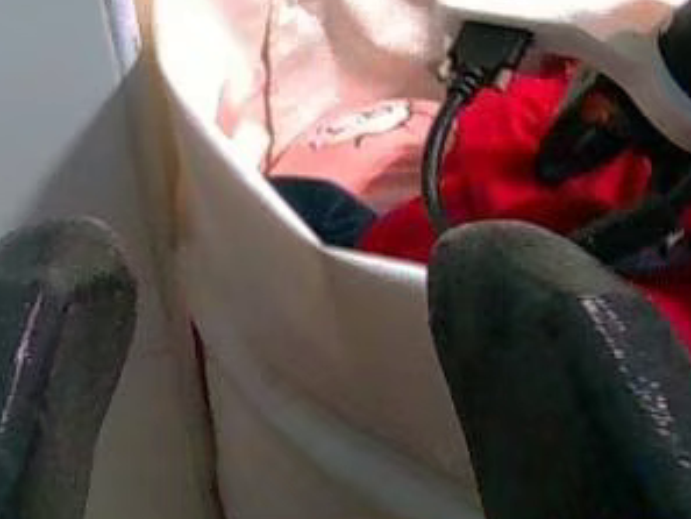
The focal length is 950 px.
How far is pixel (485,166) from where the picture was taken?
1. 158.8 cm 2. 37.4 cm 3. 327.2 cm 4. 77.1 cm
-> 2
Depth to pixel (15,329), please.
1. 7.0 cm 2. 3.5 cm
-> 1
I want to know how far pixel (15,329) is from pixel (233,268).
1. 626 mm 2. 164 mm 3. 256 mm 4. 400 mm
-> 3
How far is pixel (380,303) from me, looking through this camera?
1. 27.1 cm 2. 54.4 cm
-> 1
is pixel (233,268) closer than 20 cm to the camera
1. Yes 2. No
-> 2
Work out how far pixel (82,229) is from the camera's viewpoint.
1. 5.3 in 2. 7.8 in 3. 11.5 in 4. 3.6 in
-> 4
